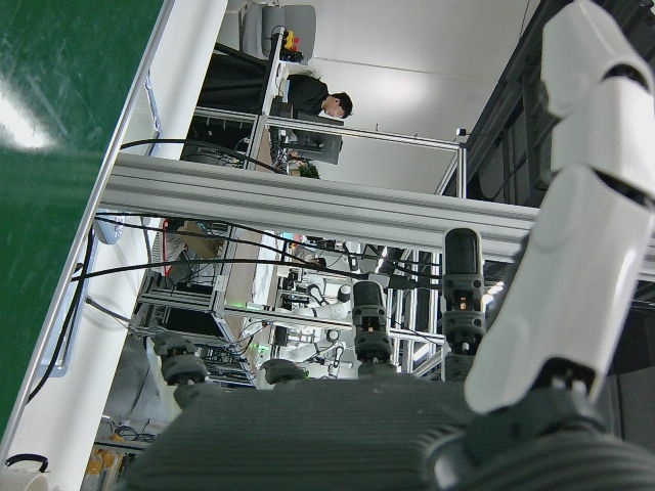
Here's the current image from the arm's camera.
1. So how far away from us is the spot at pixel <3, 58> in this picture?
The spot at pixel <3, 58> sits 24.7 cm from the camera.
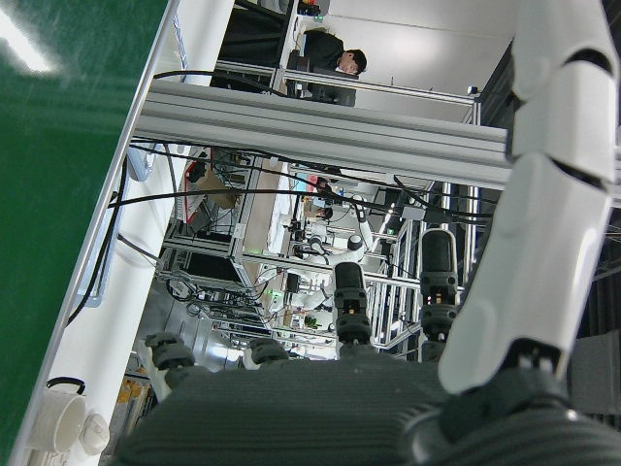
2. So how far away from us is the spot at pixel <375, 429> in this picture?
The spot at pixel <375, 429> sits 9.8 cm from the camera.
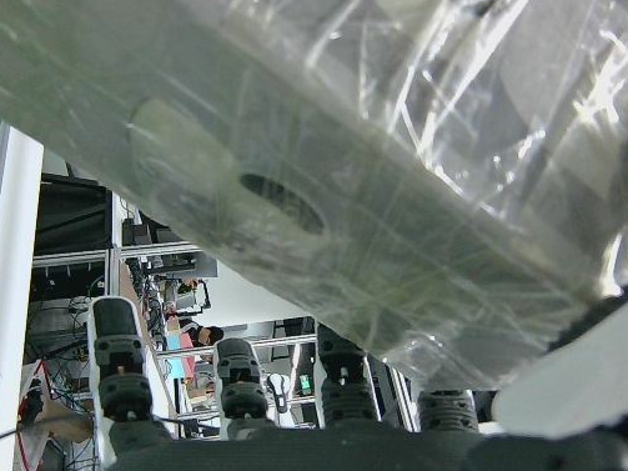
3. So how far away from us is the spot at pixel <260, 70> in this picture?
The spot at pixel <260, 70> sits 13.0 cm from the camera.
